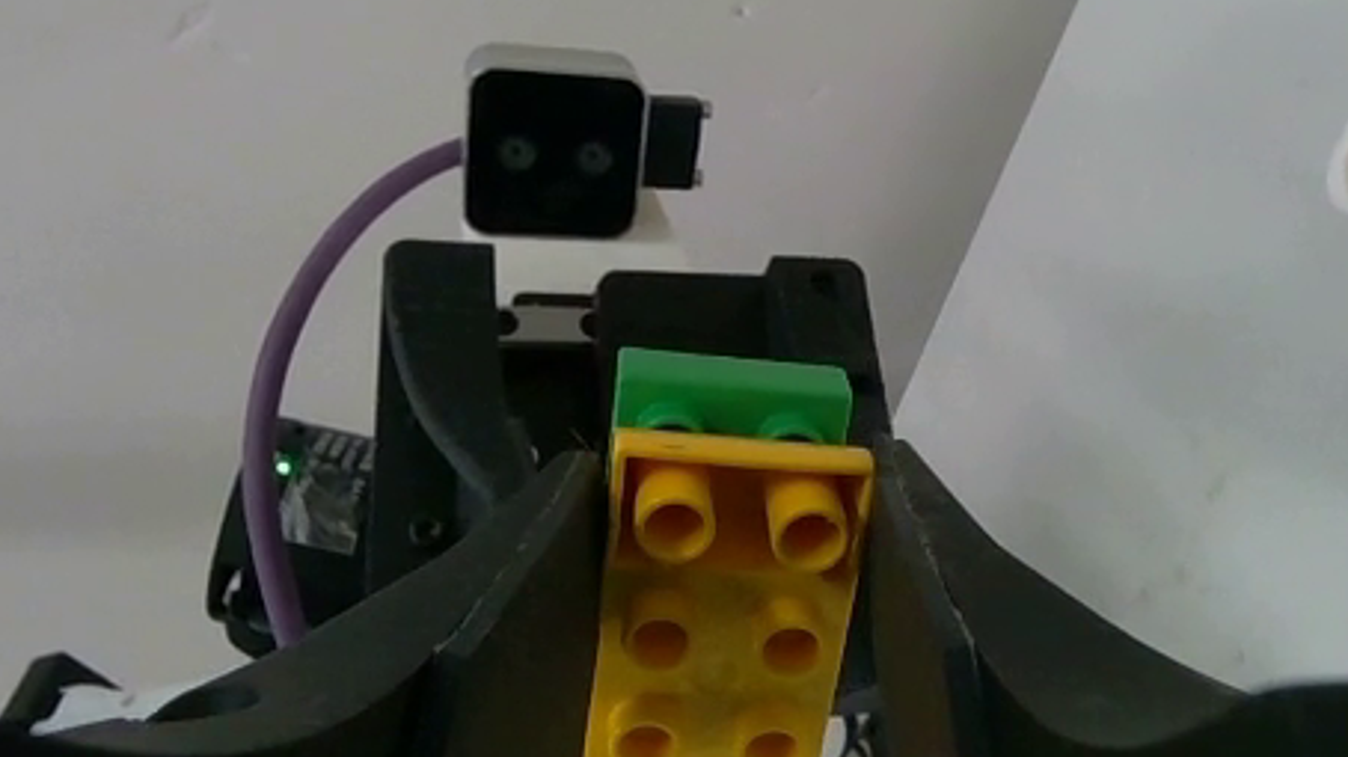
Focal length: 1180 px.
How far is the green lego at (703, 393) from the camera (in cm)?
15.6
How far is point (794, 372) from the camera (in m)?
0.16
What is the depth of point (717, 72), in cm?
69.5
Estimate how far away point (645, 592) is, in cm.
14.7
